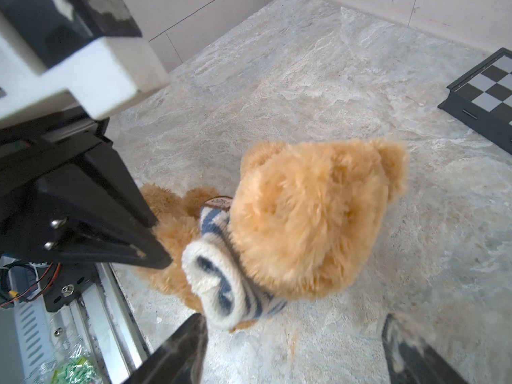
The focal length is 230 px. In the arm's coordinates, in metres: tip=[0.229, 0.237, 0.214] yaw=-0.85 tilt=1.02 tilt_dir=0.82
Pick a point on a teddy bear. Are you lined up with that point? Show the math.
Teddy bear: at (307, 183)
Going straight down, the gripper lands at: (314, 339)
Gap right in the picture ~ 0.013 m (as if seen from straight overhead; perspective puts the point's pixel left of the landing spot)
Gap up in the picture ~ 0.045 m
Picture right, in the arm's axes = (cos(yaw), sin(yaw)) = (cos(-0.85), sin(-0.85)) = (0.660, -0.751)
Picture up, in the arm's axes = (-sin(yaw), cos(yaw)) = (0.751, 0.660)
Move = gap right * picture right + gap up * picture up = 0.013 * (0.660, -0.751) + 0.045 * (0.751, 0.660) = (0.042, 0.020) m
Target = tip + move = (0.229, 0.237) + (0.042, 0.020) = (0.271, 0.257) m
Distance to move = sqrt(0.042**2 + 0.020**2) = 0.047 m
Lined up (within 0.02 m)? 0.047 >= 0.02, so no
